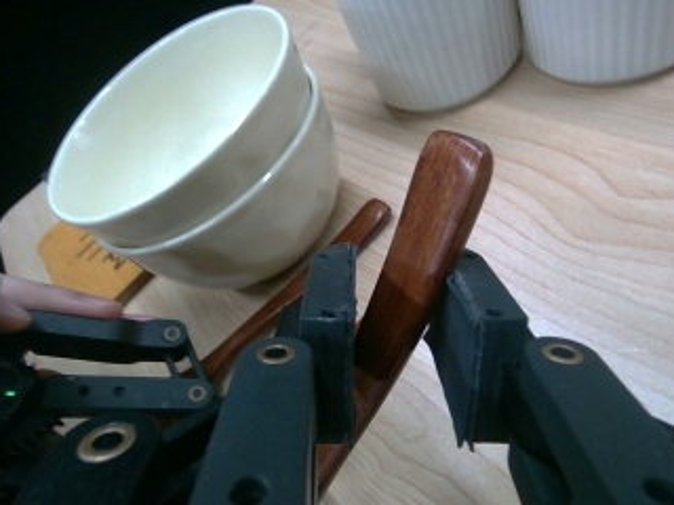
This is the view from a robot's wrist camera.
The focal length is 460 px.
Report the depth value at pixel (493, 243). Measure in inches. About 7.3 inches.
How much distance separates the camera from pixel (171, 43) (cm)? 22.8 centimetres from the camera.
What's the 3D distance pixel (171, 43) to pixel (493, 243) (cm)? About 18.2 centimetres, straight-line.
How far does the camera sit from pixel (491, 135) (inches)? Maybe 8.7 inches.
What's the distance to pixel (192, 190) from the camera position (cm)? I'd estimate 15.5 centimetres.
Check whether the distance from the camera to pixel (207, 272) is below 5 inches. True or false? False
